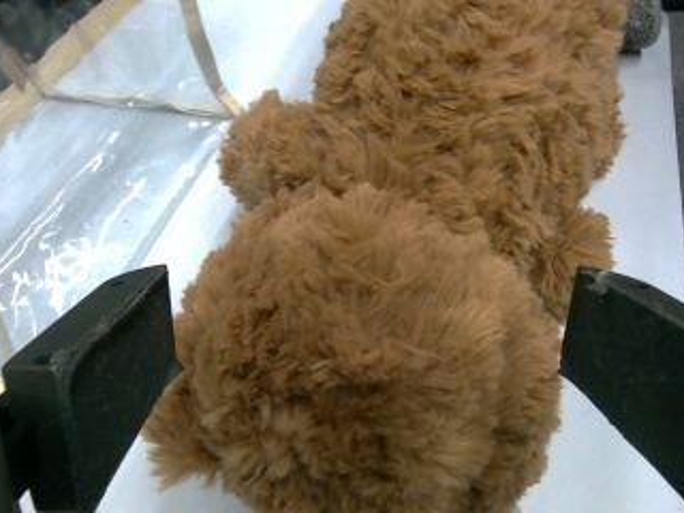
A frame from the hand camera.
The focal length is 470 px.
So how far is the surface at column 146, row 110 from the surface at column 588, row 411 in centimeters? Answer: ~37.6 cm
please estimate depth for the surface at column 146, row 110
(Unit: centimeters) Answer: ~38.1 cm
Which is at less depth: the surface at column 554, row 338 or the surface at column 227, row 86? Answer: the surface at column 554, row 338
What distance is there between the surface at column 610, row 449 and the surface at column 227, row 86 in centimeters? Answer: ~36.0 cm
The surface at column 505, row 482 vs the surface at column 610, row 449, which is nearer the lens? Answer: the surface at column 505, row 482
